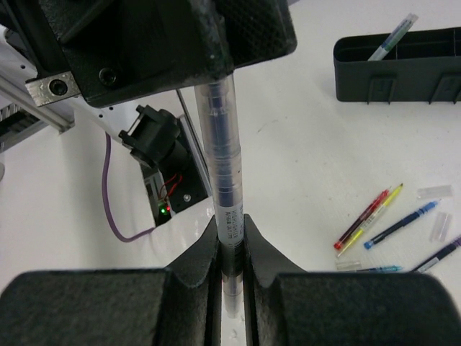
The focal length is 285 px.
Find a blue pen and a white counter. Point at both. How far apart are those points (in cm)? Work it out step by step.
Blue pen: pixel (403, 224), depth ≈ 39.3 cm
White counter: pixel (303, 144), depth ≈ 49.5 cm
Gap across the image ≈ 17.1 cm
Depth gap = 49.5 - 39.3 = 10.2 cm
Straight-line distance = √(gap across the image² + depth gap²) = √(17.1² + 10.2²) = 19.9 cm
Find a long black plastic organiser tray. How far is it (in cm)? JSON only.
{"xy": [403, 80], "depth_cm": 42.1}
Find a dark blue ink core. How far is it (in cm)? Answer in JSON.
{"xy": [221, 159], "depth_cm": 8.3}
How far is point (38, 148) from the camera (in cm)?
71.4
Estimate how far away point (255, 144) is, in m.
0.525
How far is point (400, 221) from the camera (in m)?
0.396
